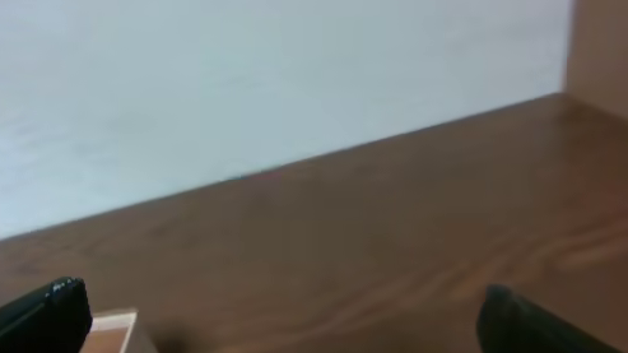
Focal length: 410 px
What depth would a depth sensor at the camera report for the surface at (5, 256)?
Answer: 581 millimeters
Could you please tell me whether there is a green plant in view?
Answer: No, there is no green plant in view.
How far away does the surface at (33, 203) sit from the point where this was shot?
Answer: 616 millimeters
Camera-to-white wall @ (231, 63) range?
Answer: 586 millimeters
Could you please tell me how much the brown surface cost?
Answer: Sorry, I can't tell its price.
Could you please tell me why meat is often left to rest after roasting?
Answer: Resting lets the juices settle back through the meat, so it stays moister when it is sliced.
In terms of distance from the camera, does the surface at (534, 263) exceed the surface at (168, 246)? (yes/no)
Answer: no
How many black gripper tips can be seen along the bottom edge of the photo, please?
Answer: There are two black gripper tips along the bottom edge.
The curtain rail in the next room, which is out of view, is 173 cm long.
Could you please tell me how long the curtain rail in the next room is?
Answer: The curtain rail in the next room is 173 cm long.
